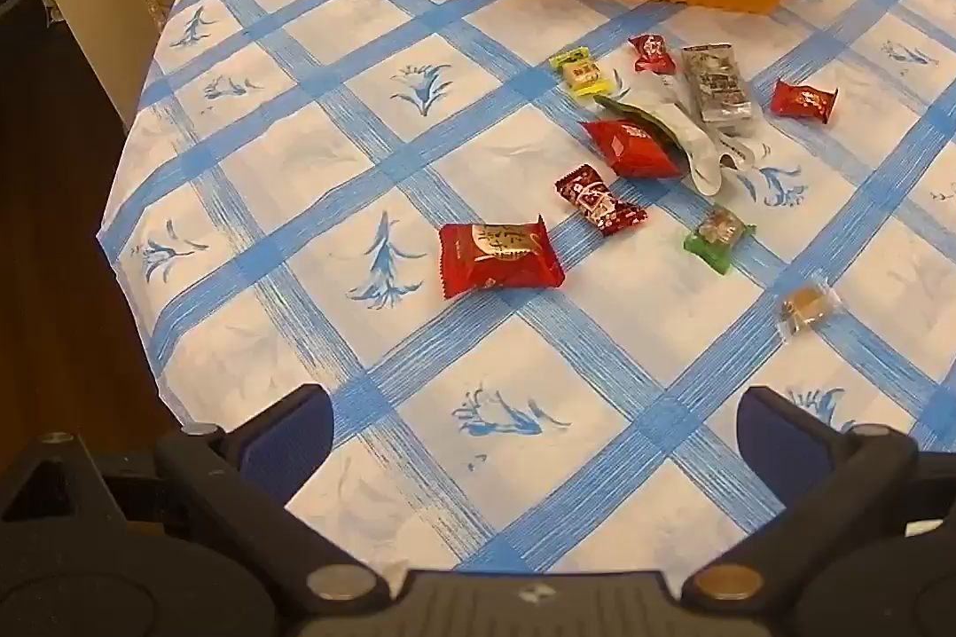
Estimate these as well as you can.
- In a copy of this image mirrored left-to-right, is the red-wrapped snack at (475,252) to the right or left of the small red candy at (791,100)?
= right
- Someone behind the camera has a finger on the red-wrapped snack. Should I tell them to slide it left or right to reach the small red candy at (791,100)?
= right
